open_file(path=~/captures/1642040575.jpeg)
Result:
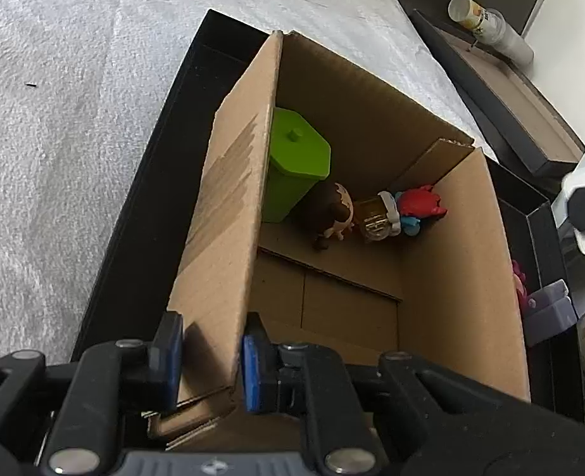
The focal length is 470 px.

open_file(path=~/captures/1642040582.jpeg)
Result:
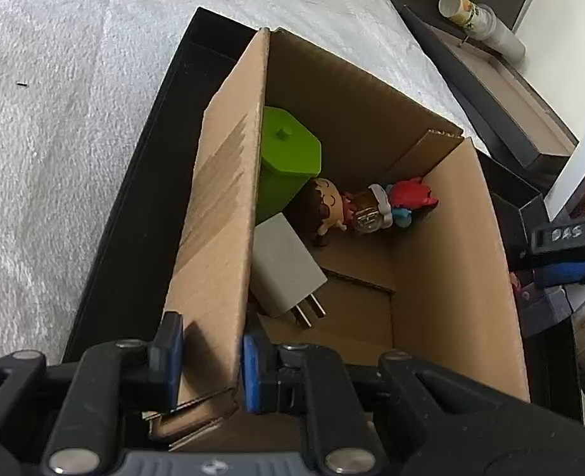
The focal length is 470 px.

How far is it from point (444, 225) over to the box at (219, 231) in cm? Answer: 15.3
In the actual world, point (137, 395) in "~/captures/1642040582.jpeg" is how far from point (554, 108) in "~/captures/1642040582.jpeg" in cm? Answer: 103.7
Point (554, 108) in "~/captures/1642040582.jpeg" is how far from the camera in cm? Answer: 88.4
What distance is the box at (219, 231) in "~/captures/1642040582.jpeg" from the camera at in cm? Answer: 17.9
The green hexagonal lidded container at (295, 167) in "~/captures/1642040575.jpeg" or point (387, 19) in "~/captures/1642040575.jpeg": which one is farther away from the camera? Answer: point (387, 19) in "~/captures/1642040575.jpeg"
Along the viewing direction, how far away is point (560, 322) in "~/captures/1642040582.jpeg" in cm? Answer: 38.5
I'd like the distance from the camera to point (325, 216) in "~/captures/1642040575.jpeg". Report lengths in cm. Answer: 26.7
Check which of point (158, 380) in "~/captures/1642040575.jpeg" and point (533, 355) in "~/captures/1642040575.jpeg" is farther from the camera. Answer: point (533, 355) in "~/captures/1642040575.jpeg"
